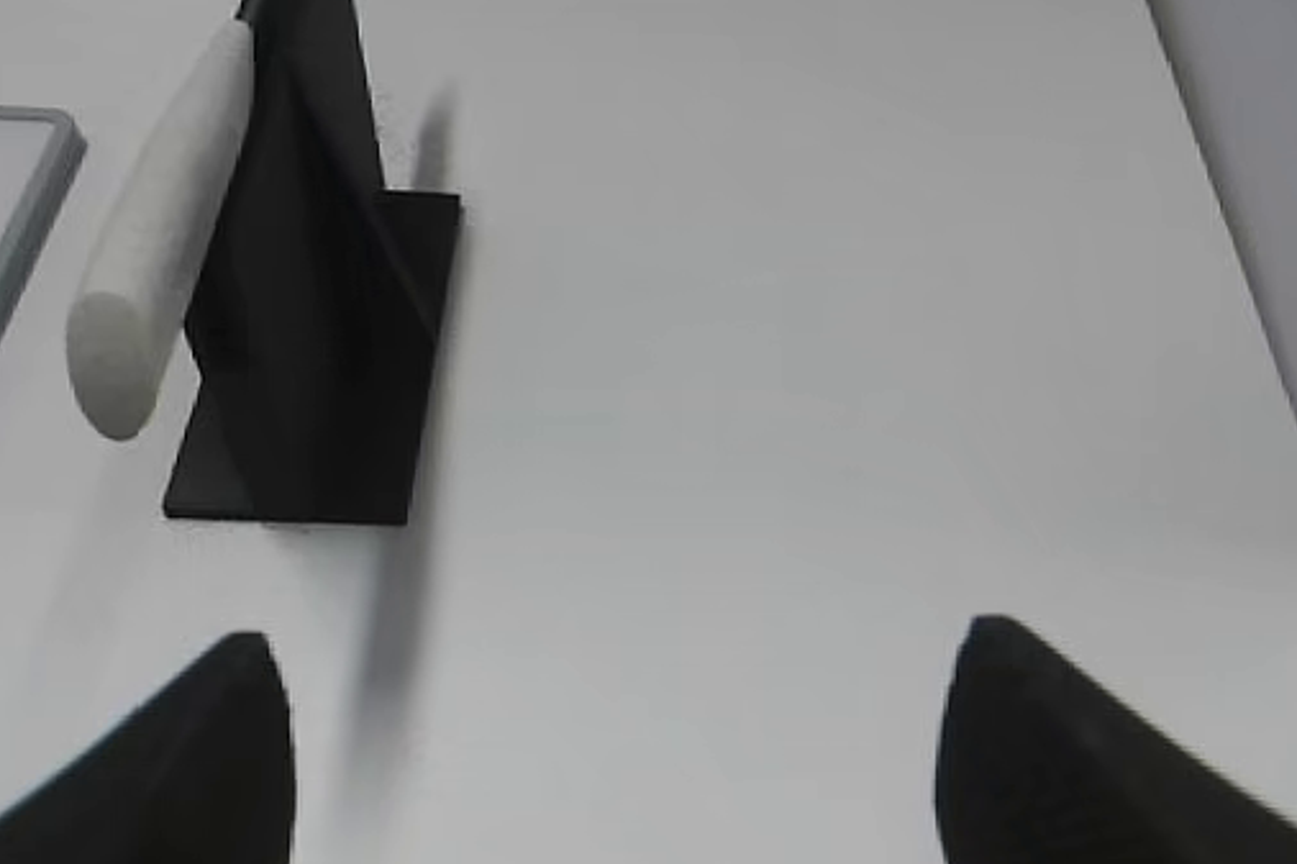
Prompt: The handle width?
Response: ~2.2 cm.

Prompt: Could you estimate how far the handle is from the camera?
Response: ~28.4 cm.

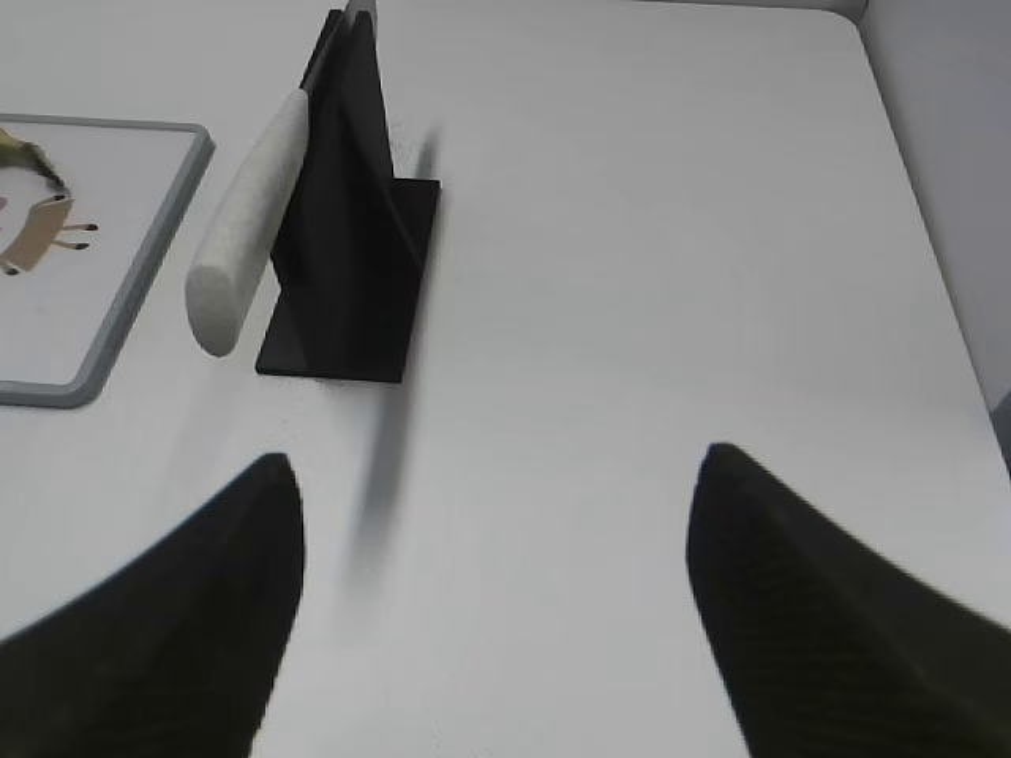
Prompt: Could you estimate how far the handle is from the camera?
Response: ~28.5 cm.

